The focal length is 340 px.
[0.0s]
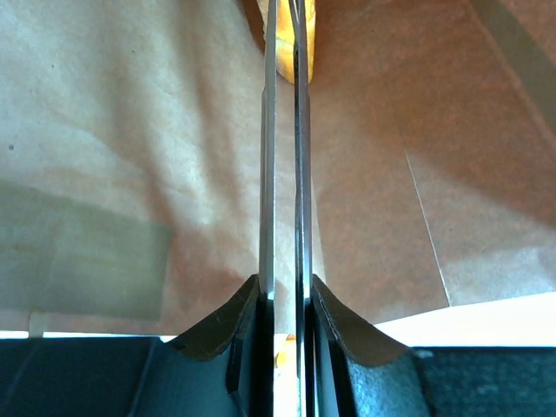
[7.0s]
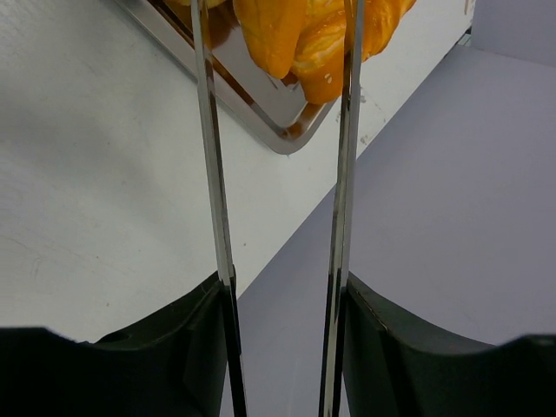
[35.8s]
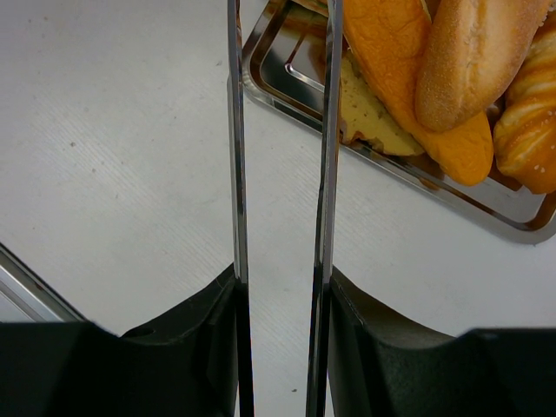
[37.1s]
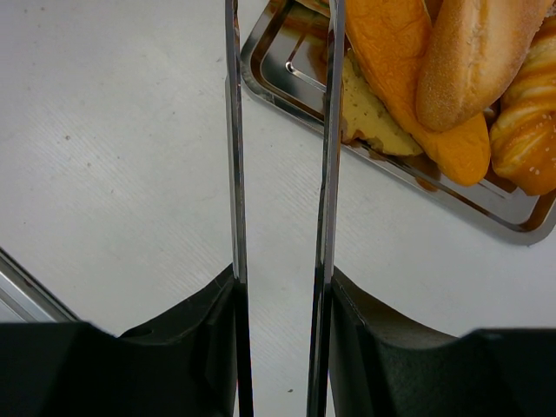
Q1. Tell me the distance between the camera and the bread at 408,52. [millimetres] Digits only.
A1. 266

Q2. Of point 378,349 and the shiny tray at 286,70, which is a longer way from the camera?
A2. shiny tray at 286,70

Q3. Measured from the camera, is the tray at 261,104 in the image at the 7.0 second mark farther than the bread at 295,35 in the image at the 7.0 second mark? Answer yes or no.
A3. Yes

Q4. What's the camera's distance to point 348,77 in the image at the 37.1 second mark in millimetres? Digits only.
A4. 300

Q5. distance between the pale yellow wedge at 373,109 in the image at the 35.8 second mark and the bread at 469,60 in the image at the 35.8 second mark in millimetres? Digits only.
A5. 87

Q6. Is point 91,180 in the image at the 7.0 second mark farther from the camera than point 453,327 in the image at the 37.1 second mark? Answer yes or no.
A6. No

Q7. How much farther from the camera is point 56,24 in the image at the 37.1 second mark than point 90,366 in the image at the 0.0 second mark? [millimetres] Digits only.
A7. 284

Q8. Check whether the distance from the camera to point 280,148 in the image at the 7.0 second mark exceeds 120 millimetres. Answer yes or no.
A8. Yes

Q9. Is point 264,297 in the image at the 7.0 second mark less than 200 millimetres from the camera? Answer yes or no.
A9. No

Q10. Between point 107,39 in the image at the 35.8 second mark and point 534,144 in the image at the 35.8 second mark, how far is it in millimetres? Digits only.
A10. 403

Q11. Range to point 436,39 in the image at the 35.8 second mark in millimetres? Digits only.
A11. 232

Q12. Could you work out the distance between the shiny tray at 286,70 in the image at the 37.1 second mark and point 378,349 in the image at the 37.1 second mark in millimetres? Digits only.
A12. 304

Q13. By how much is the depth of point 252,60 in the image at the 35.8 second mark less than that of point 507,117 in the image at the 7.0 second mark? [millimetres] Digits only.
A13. 120

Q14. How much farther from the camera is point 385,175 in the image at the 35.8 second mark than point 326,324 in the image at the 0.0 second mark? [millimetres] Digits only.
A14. 243

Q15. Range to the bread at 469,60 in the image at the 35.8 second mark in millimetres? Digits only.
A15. 223

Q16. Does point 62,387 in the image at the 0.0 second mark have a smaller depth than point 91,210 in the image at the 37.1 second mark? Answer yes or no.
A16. Yes

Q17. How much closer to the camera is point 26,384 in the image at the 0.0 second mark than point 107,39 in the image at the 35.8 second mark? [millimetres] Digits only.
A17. 292

